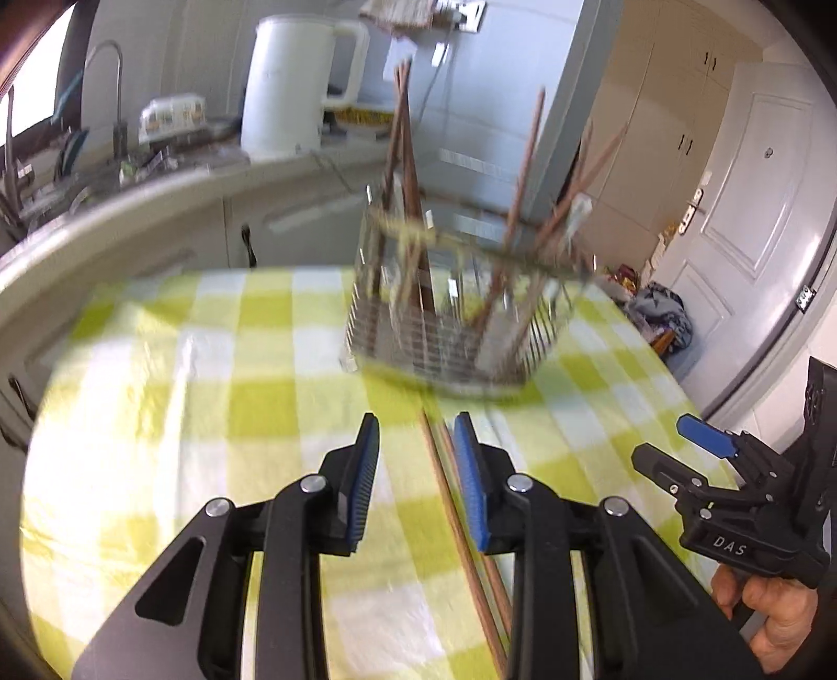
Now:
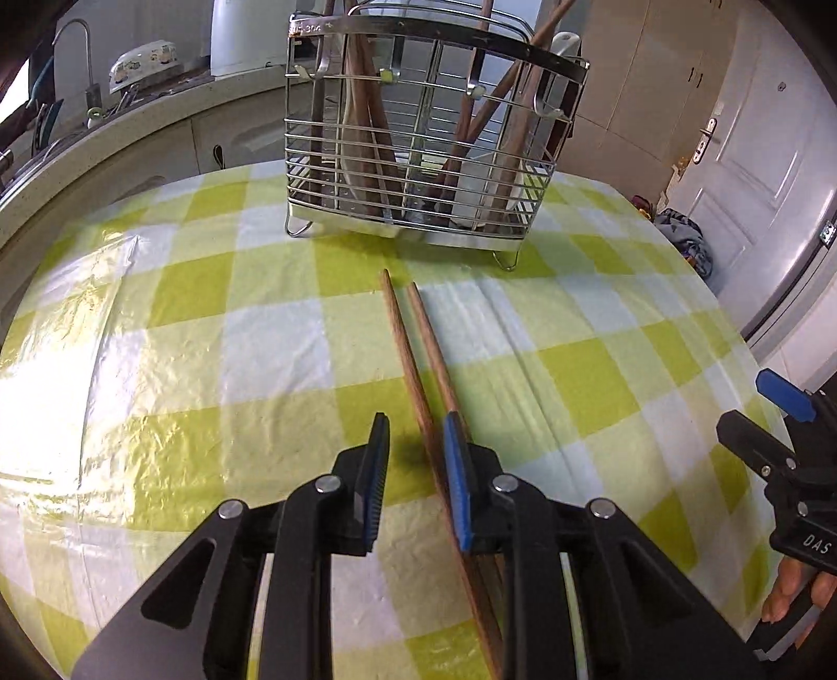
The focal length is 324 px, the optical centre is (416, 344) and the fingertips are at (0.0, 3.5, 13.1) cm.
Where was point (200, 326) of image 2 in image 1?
[280, 446]
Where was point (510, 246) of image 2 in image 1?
[514, 391]
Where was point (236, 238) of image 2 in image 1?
[294, 361]
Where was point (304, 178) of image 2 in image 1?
[361, 331]
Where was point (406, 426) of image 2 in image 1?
[443, 526]
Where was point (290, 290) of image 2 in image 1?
[351, 422]
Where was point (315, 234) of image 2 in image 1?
[363, 369]
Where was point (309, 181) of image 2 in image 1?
[365, 334]
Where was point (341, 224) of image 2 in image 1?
[389, 370]
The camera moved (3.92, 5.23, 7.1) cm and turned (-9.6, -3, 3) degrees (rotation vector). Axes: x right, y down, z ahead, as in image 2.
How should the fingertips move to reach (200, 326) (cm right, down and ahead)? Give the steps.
In image 1: (280, 446)
Lens distortion: too large to triangulate
Depth by eye ≈ 15.1 cm
Right of the camera ≈ -12.1 cm
Down from the camera ≈ -1.0 cm
Offset = (right, down, depth) - fingertips = (-12.1, -1.0, 15.1) - (0.0, 3.5, 13.1) = (-12.1, -4.5, 2.0) cm
Would the fingertips close on that exact spot? no
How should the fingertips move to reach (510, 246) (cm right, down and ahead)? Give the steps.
In image 1: (514, 391)
Lens distortion: too large to triangulate
Depth by eye ≈ 19.2 cm
Right of the camera ≈ 5.9 cm
Down from the camera ≈ -6.2 cm
Offset = (right, down, depth) - fingertips = (5.9, -6.2, 19.2) - (0.0, 3.5, 13.1) = (5.9, -9.7, 6.1) cm
Would the fingertips close on that exact spot? no
